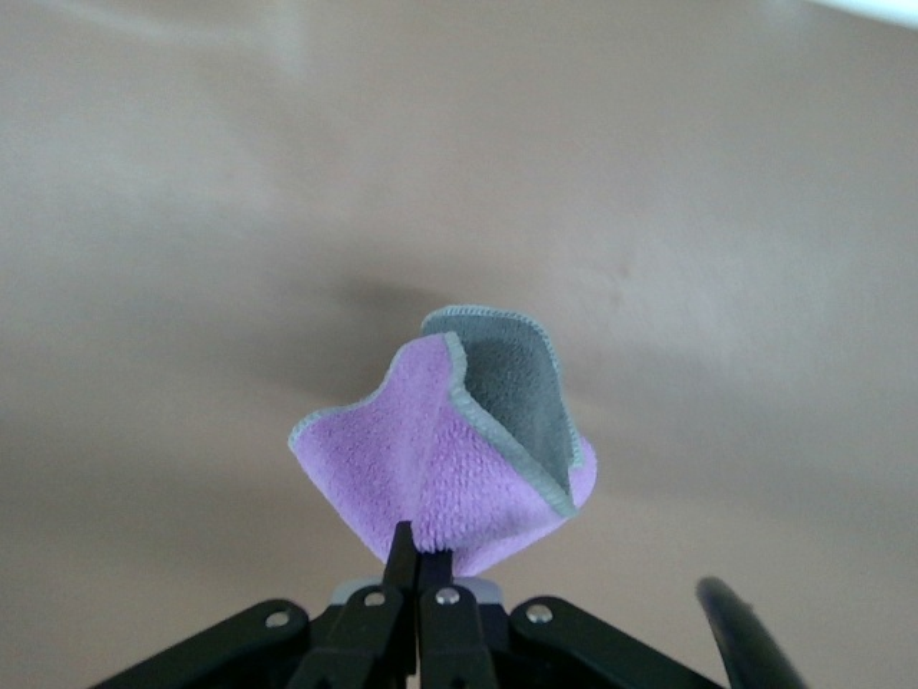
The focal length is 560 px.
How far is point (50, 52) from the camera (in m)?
0.430
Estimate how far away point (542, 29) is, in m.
0.401
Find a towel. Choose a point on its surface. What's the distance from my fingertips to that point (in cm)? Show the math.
Where the fingertips would meet: pixel (426, 549), depth ~ 16.4 cm
Towel: pixel (466, 448), depth ~ 14.9 cm
Ahead = object depth - fingertip depth = 14.9 - 16.4 = -1.5 cm
Right of the fingertips ~ 1.2 cm
Down from the fingertips ~ -3.2 cm
Total distance = sqrt(ahead**2 + right**2 + down**2) = sqrt((-1.5)**2 + 1.2**2 + (-3.2)**2) = 3.7 cm
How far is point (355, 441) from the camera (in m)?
0.191
